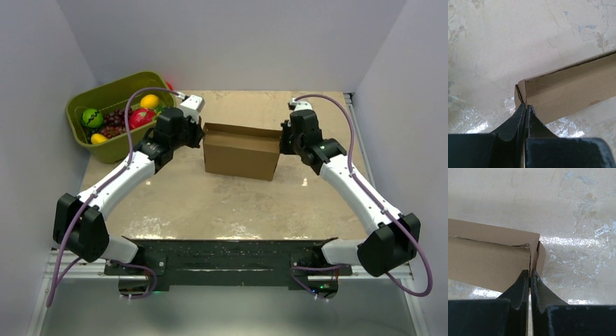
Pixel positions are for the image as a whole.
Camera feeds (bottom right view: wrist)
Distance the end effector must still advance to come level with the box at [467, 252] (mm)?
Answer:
22
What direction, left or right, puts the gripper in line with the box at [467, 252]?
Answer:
left
